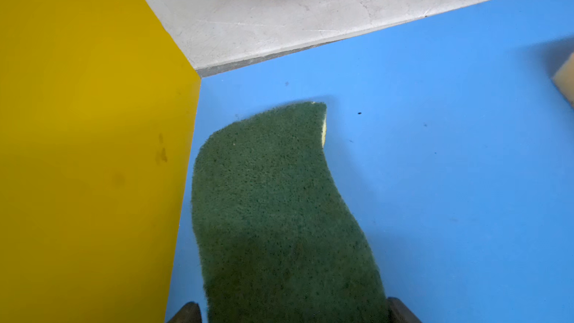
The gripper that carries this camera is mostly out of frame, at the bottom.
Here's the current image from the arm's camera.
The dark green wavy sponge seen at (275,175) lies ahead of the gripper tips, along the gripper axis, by 1.7 inches.
